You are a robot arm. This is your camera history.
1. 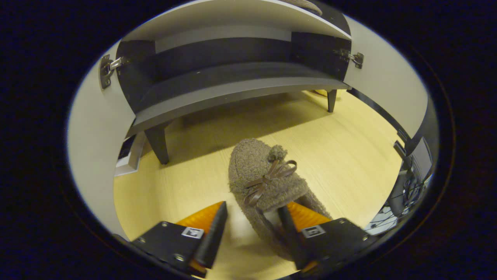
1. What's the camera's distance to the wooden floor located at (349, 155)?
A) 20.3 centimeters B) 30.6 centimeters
A
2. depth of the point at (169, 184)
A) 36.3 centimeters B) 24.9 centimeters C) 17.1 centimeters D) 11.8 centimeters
C
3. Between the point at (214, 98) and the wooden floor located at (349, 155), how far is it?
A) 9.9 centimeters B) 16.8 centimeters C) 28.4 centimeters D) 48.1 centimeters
C
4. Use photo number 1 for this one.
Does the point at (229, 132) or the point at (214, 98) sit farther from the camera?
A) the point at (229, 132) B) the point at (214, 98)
A
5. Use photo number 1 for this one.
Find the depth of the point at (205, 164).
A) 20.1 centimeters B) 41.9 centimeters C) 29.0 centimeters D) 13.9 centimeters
A
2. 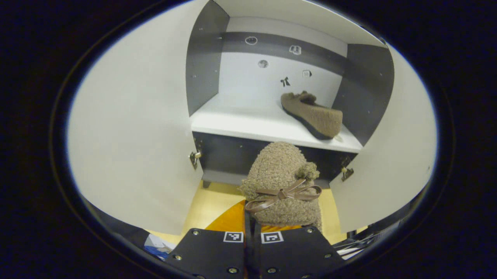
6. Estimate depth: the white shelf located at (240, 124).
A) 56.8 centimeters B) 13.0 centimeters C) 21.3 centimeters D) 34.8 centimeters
D
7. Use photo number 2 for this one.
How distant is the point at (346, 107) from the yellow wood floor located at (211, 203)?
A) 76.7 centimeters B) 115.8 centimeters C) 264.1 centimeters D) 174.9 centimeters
A
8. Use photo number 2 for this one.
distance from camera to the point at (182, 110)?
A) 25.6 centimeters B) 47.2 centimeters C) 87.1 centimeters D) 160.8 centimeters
A
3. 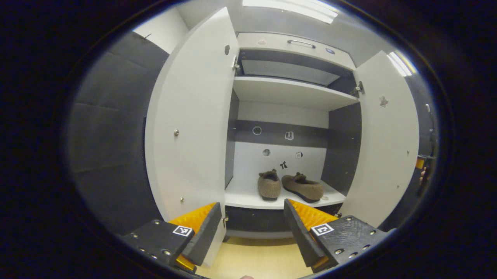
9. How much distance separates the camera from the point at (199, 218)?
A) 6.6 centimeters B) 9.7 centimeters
B
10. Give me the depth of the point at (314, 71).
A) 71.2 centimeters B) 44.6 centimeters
B
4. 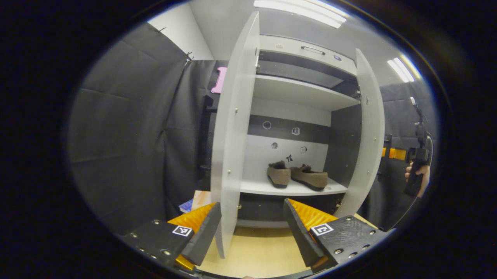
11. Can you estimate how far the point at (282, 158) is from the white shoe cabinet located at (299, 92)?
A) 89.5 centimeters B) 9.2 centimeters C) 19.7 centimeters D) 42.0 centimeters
D
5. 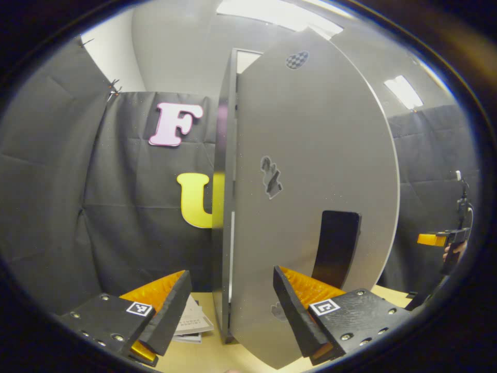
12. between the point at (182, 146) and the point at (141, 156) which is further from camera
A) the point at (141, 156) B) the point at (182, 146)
B
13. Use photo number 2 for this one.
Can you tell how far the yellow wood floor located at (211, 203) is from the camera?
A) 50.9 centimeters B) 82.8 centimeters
A
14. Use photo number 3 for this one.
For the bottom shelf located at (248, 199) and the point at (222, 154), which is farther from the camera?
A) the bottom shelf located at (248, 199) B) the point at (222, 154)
A
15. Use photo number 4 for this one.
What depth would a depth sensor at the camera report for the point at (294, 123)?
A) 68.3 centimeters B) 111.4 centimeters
A
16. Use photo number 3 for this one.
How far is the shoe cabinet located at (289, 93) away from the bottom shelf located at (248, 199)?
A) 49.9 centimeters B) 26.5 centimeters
A
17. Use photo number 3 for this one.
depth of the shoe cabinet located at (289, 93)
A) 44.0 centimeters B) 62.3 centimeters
A
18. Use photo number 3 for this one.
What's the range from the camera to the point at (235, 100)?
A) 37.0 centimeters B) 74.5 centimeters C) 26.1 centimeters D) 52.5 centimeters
D
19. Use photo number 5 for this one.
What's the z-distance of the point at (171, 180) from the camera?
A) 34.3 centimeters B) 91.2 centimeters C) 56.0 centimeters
B
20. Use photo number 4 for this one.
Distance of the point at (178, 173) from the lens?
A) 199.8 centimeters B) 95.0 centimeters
B
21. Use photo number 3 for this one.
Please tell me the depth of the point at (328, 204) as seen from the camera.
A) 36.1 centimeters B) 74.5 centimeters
A
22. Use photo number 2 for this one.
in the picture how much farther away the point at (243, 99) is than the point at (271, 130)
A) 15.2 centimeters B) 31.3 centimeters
A
